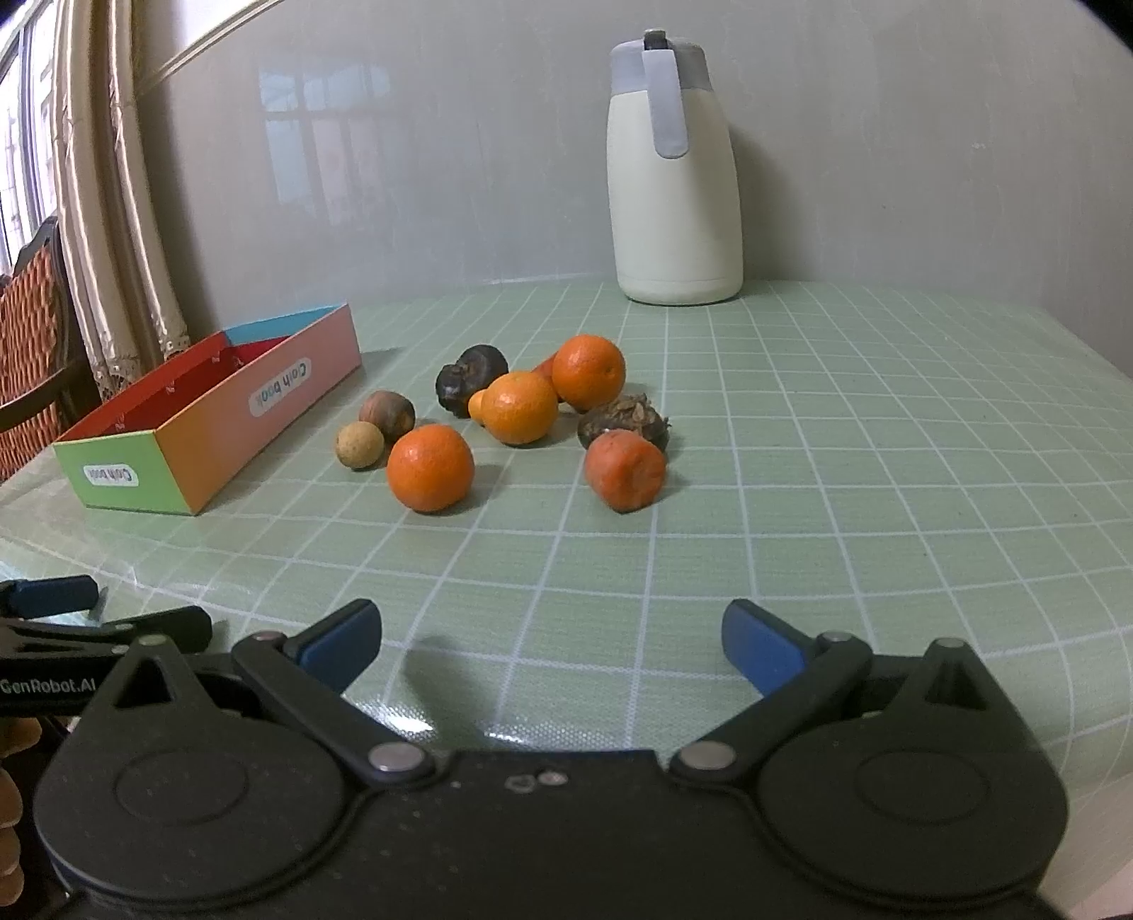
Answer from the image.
Numbering them 1 and 2 from the left in this photo, which gets number 1, the small tan ball-shaped fruit near (360,445) or the reddish-orange fruit near (623,468)?
Answer: The small tan ball-shaped fruit.
If this shot were printed on clear film and looked at from the back, would the small tan ball-shaped fruit near (360,445) appear on the right or left of the reddish-orange fruit near (623,468)?
Answer: Right.
